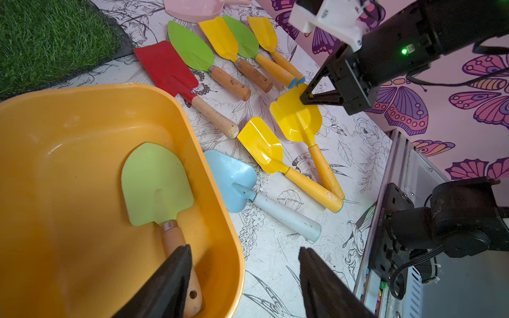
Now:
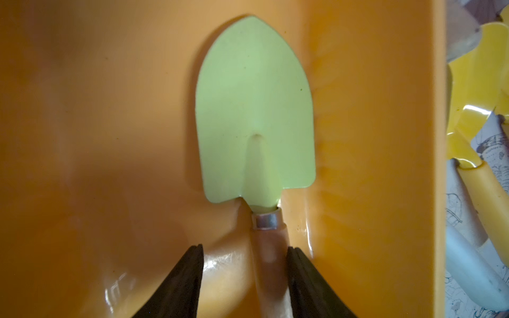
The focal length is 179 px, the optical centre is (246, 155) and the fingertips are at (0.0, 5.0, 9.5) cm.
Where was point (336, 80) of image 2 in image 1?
[187, 155]
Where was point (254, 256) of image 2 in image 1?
[163, 245]
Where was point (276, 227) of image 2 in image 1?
[172, 227]
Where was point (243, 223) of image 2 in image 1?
[157, 233]
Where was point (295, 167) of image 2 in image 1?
[182, 199]
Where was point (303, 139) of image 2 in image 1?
[183, 184]
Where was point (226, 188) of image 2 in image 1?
[142, 218]
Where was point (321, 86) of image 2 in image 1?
[185, 159]
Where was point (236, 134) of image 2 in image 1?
[146, 192]
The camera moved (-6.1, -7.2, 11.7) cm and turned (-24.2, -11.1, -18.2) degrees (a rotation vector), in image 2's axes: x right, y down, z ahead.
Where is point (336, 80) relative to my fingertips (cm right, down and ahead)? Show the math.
Same point in image 1: (187, 155)
Lens distortion: small
Corrected for the turn = (187, 155) rotated by (24.2, 11.1, 18.2) degrees = (235, 62)
Shift in x = 235 - 336 = -101 px
Pixels from centre = 235 - 246 = -11 px
Depth = (focal length * move right - pixels from centre * move ahead) / shift = (179 * (-6.1) - (-11) * 11.7) / (-101) = (-1091.9 - (-128.7)) / (-101) = -963.2 / (-101) = 9.5 cm
Right of the camera: about 4.8 cm
Down from the camera: about -3.8 cm
Offset = (right, down, depth) - fingertips = (4.8, -3.8, 9.5) - (0.0, 5.0, 9.5) = (4.8, -8.8, 0.0) cm
Between the fingers? no
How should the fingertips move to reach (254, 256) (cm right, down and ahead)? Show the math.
Same point in image 1: (163, 245)
Lens distortion: small
Corrected for the turn = (163, 245) rotated by (24.2, 11.1, 18.2) degrees = (198, 141)
Shift in y = 141 - 256 = -115 px
Pixels from centre = 141 - 155 = -14 px
Depth = (focal length * move down - pixels from centre * move ahead) / shift = (179 * (-7.2) - (-14) * 11.7) / (-115) = (-1288.8 - (-163.8)) / (-115) = -1125 / (-115) = 9.8 cm
Right of the camera: about 0.5 cm
Down from the camera: about 5.2 cm
Offset = (right, down, depth) - fingertips = (0.5, 5.2, 9.8) - (0.0, 5.0, 9.5) = (0.5, 0.2, 0.3) cm
Between the fingers? yes
